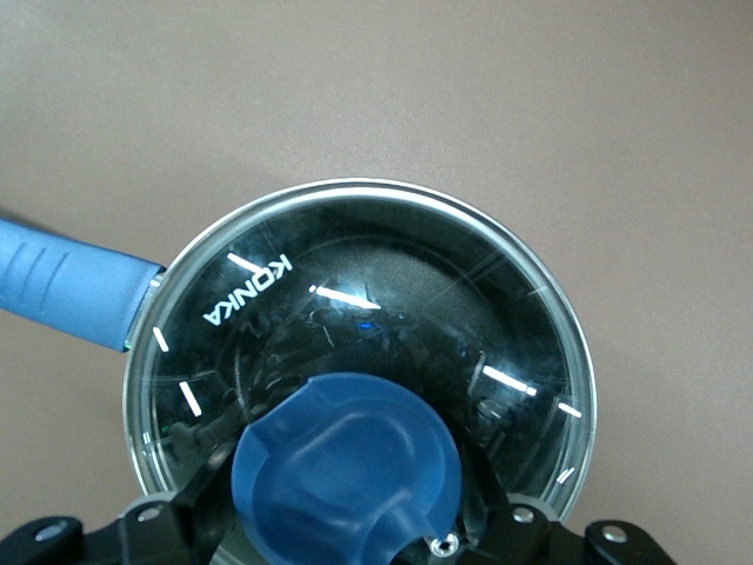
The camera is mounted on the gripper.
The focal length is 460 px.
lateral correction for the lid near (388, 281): right
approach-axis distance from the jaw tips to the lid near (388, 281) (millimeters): 13
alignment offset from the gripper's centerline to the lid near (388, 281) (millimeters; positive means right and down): (14, -63)
